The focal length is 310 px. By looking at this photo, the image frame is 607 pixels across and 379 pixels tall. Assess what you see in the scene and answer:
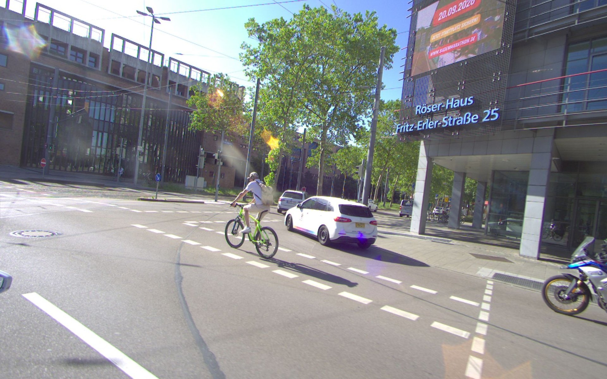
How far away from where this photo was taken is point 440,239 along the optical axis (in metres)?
15.0

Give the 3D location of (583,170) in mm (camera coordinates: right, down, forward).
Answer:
(13310, -1259, 14888)

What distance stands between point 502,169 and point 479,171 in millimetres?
2092

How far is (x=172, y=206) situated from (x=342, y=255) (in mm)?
9859

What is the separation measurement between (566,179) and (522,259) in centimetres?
964

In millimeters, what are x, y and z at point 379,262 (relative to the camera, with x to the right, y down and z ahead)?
(2059, 1724, 8608)

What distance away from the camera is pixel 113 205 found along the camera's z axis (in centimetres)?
1245

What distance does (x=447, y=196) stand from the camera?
51152mm

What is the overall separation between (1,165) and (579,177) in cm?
5500

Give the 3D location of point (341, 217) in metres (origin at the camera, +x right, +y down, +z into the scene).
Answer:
(1.10, 0.56, 9.48)

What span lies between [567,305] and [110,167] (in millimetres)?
50199

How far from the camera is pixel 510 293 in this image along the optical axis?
7032 mm

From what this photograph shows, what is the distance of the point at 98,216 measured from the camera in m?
9.50

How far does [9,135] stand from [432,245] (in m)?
49.2

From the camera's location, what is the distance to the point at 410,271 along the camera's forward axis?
796 cm

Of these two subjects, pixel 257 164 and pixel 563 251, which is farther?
pixel 257 164

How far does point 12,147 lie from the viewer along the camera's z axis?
126 feet

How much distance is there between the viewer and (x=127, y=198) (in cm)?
1679

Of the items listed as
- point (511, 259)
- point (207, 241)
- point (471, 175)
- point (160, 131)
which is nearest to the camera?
point (207, 241)

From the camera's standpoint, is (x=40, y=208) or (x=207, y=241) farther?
(x=40, y=208)

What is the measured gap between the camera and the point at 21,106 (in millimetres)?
38543

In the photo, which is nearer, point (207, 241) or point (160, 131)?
point (207, 241)

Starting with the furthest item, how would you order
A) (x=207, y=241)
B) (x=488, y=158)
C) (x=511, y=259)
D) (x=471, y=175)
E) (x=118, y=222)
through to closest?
(x=471, y=175) → (x=488, y=158) → (x=511, y=259) → (x=118, y=222) → (x=207, y=241)
